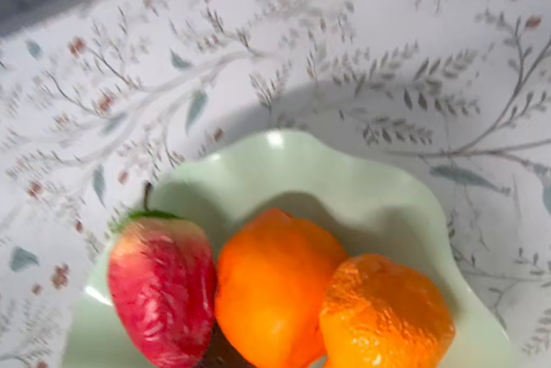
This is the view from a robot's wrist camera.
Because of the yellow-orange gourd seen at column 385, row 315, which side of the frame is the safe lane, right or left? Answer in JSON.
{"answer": "left"}
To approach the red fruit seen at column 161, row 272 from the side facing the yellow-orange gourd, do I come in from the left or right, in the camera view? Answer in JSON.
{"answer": "right"}
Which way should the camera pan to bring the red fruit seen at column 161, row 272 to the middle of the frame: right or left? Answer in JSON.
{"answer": "left"}
